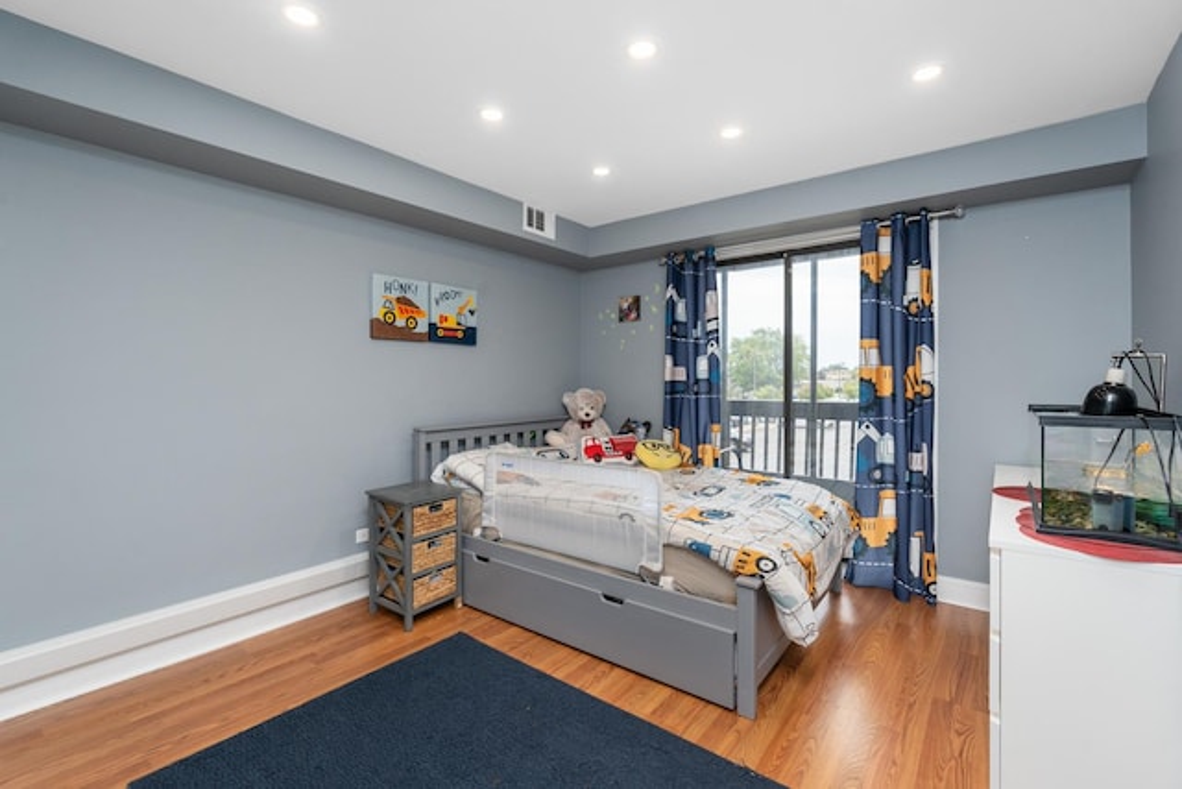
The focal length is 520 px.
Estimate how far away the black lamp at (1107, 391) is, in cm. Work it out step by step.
Endpoints: (1080, 405), (1138, 405)
Actual size ≈ 17.0 cm
Size in pixels = 1138 - 1080 = 58 px
Distance from the camera = focal length × actual size / size in pixels = 520 × 17.0 / 58 = 152.4 cm
